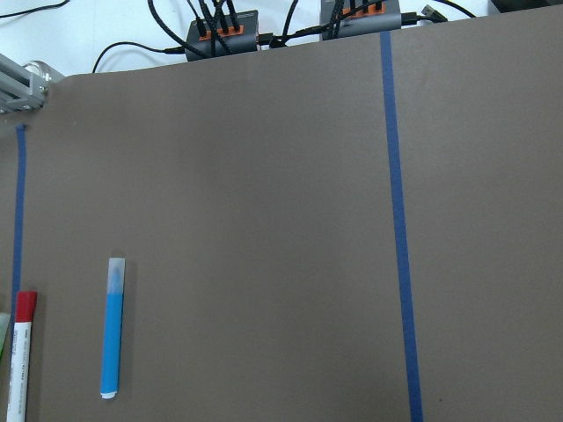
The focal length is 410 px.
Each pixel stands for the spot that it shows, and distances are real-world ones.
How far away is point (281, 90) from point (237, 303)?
0.216 metres

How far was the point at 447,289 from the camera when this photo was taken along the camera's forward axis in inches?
14.02

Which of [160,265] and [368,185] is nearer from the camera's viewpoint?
[368,185]

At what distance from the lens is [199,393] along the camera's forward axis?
1.250 feet

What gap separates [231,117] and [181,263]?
0.156m

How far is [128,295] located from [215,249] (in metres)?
0.101

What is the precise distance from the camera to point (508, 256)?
35.2 cm

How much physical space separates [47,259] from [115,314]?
10.5 centimetres

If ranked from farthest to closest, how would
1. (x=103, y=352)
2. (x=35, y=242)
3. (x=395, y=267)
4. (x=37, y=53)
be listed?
(x=37, y=53), (x=35, y=242), (x=103, y=352), (x=395, y=267)

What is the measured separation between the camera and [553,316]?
0.338 meters

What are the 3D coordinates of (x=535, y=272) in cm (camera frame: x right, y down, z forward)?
(21.6, 5.4, 34.6)

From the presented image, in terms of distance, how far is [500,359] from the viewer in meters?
0.341

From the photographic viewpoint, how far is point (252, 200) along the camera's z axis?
0.400 metres

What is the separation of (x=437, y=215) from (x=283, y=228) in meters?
0.141

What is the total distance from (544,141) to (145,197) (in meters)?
0.383

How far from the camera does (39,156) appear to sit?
0.450 metres

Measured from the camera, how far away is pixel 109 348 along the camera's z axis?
39.1cm

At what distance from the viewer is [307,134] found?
0.400 metres

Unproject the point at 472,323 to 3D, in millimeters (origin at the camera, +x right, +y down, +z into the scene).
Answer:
(164, 99, 349)

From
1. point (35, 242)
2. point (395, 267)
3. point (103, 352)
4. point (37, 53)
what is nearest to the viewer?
point (395, 267)

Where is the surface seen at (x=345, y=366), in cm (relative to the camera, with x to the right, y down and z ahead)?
(5.7, 14.0, 36.2)

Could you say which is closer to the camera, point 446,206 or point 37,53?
point 446,206

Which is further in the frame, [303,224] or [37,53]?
[37,53]
